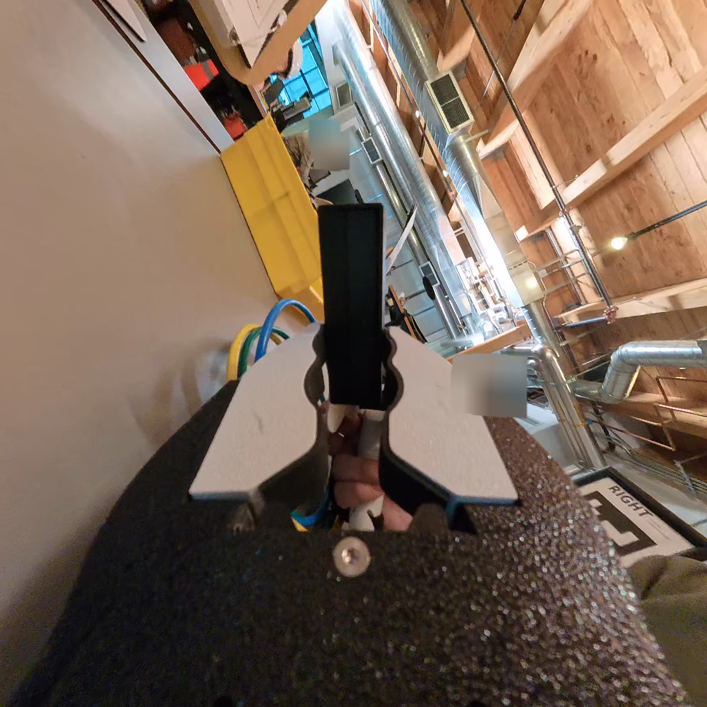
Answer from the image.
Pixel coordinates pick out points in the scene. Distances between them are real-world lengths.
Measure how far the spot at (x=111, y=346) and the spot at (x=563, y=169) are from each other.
175.1 in
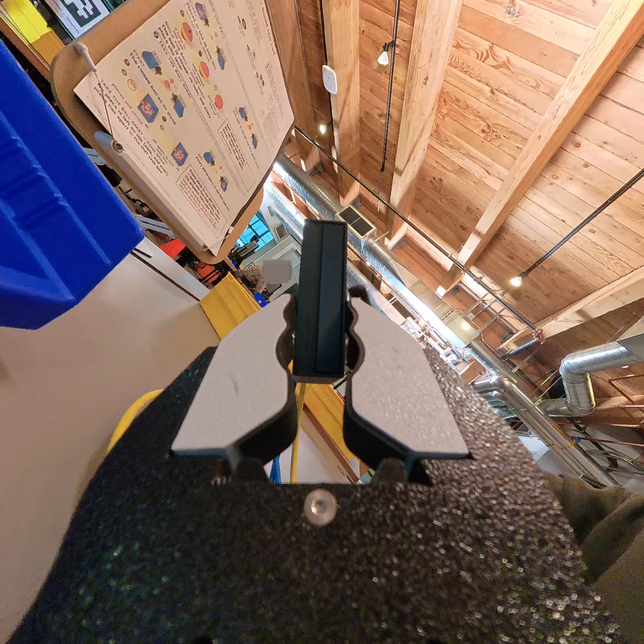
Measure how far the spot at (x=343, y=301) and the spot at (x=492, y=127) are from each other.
132.0 in
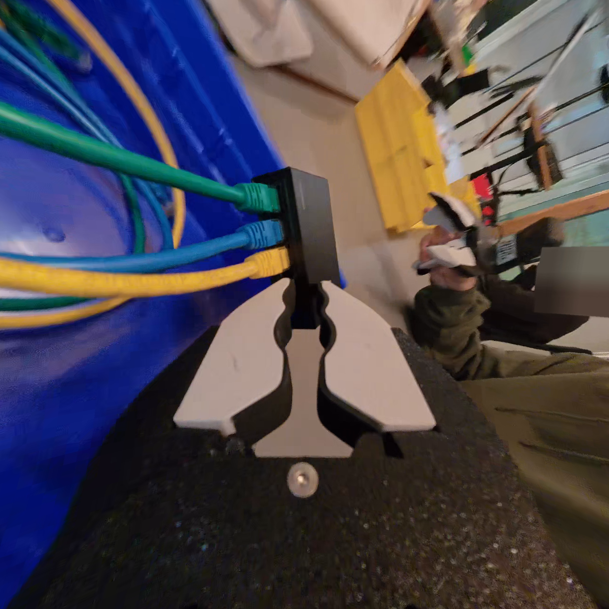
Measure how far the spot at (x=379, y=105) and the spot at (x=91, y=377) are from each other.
24.5 in
